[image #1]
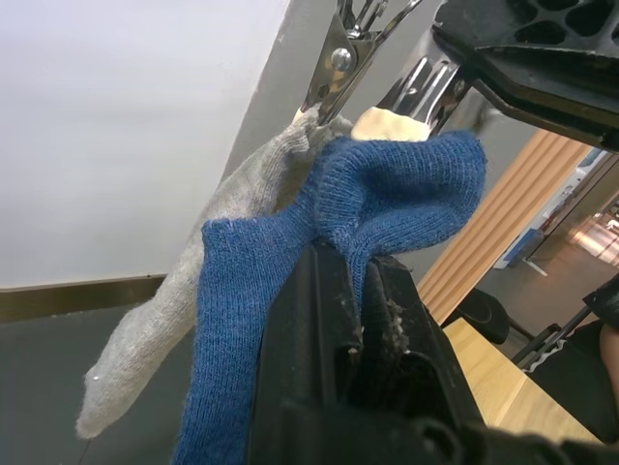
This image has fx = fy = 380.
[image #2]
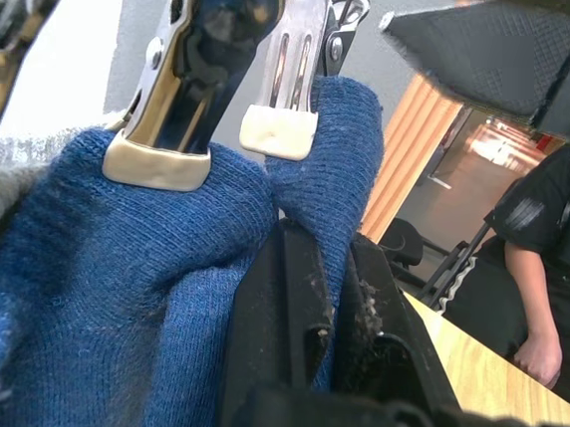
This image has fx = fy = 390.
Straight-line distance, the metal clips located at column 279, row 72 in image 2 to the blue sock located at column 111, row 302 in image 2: 6.1 cm.
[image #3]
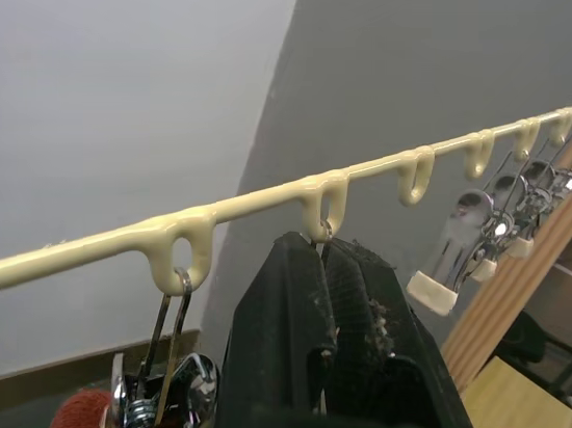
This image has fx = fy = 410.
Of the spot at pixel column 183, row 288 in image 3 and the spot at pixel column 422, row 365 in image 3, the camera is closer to the spot at pixel column 422, row 365 in image 3.
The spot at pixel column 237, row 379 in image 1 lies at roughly 8.5 cm from the camera.
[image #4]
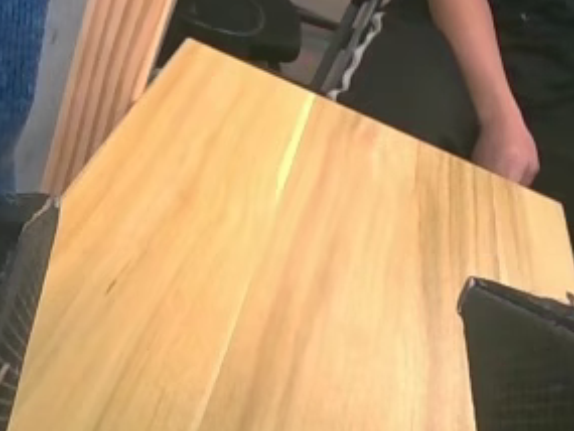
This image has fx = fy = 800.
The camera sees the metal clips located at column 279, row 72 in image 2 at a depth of 8.9 cm.
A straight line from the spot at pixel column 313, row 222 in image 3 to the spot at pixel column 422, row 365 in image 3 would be 4.1 cm long.
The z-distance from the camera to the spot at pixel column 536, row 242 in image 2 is 90.2 cm.
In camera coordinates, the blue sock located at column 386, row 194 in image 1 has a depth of 9.4 cm.
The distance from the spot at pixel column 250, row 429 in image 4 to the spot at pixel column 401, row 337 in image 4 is 9.3 cm.
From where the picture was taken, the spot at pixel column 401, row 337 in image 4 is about 35.3 cm away.
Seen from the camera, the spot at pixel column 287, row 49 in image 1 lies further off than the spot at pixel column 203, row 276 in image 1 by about 66.6 cm.
